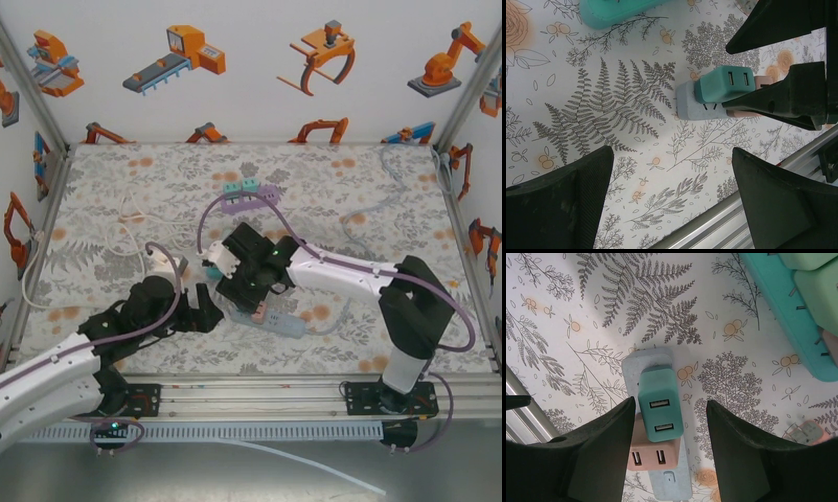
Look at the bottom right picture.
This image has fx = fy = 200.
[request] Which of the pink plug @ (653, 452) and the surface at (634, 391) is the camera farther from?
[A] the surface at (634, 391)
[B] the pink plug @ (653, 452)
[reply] [A] the surface at (634, 391)
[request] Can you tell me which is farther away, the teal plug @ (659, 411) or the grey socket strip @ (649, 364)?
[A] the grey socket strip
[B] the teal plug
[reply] [A] the grey socket strip
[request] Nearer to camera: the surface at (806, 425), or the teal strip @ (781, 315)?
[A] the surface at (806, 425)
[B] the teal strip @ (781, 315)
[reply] [B] the teal strip @ (781, 315)
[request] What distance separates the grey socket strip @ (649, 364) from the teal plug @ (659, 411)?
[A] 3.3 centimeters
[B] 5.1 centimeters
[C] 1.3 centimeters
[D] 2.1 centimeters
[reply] [B] 5.1 centimeters
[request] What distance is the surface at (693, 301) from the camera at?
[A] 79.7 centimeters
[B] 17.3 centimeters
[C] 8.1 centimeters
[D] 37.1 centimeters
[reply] [B] 17.3 centimeters
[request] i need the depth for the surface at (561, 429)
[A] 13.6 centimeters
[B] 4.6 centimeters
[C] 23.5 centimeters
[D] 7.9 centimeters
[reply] [C] 23.5 centimeters
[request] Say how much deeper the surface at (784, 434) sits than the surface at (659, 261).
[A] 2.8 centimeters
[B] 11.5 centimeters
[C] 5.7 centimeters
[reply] [C] 5.7 centimeters
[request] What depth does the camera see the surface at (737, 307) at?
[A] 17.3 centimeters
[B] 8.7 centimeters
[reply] [A] 17.3 centimeters
